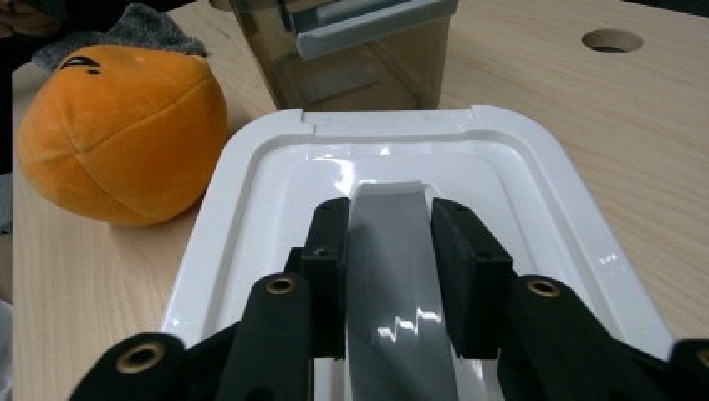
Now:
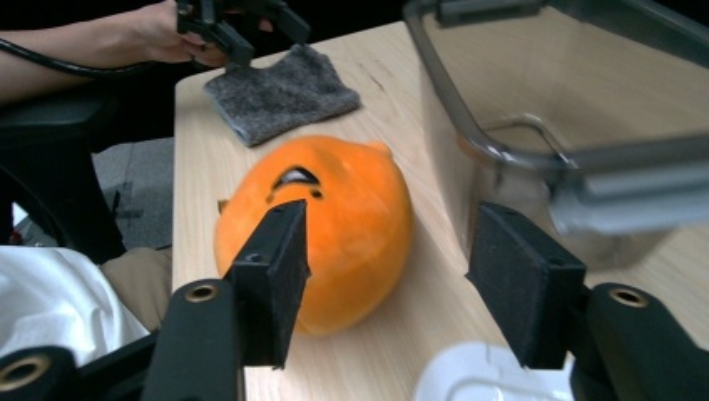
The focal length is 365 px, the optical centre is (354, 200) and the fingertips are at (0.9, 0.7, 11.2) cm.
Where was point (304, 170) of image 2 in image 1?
[84, 58]
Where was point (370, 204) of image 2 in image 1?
[155, 79]
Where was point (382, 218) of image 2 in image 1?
[168, 88]
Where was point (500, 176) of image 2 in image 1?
[251, 16]
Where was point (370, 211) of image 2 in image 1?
[154, 83]
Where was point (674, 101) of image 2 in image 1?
out of view
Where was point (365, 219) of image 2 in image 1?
[148, 89]
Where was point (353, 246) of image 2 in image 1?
[135, 109]
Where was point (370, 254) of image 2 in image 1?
[156, 115]
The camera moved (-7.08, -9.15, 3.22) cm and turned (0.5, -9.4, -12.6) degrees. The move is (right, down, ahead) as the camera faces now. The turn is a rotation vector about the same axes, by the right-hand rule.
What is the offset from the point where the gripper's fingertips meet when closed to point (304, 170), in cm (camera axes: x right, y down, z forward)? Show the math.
Match in image 1: (84, 58)
Lens distortion: small
With the camera's turn undone = (84, 58) rotated by (-0.5, 9.4, 12.6) degrees = (200, 30)
Shift in y = 30 − 170 = -140 px
Pixels from centre = 30 − 200 = -170 px
Depth = (focal length × move down − pixels from centre × move ahead) ÷ shift = (365 × (-9.15) − (-170) × 3.22) ÷ (-140) = (-3339.75 − (-547.4)) ÷ (-140) = -2792.35 ÷ (-140) = 19.9 cm
Right of the camera = (x − centre x) × depth ÷ focal length = (304 − 354) × 19.9 ÷ 365 = -2.7 cm
Down from the camera = (y − centre y) × depth ÷ focal length = (170 − 200) × 19.9 ÷ 365 = -1.6 cm
From the fingertips = (right, down, depth) − fingertips = (-2.7, -1.6, 19.9) − (0.9, 0.7, 11.2) = (-3.6, -2.3, 8.7) cm
Would closing now pinch that exact spot? no
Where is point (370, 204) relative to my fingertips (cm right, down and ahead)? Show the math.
Match in image 1: (155, 79)
Lens distortion: small
With the camera's turn undone = (155, 79) rotated by (-0.5, 9.4, 12.6) degrees = (255, 59)
Shift in y = 59 − 204 = -145 px
Pixels from centre = 59 − 200 = -141 px
Depth = (focal length × move down − pixels from centre × move ahead) ÷ shift = (365 × (-9.15) − (-141) × 3.22) ÷ (-145) = (-3339.75 − (-454.02)) ÷ (-145) = -2885.73 ÷ (-145) = 19.9 cm
Right of the camera = (x − centre x) × depth ÷ focal length = (370 − 354) × 19.9 ÷ 365 = 0.9 cm
Down from the camera = (y − centre y) × depth ÷ focal length = (204 − 200) × 19.9 ÷ 365 = 0.2 cm
From the fingertips = (right, down, depth) − fingertips = (0.9, 0.2, 19.9) − (0.9, 0.7, 11.2) = (0.0, -0.5, 8.7) cm
Would closing now pinch that exact spot? no
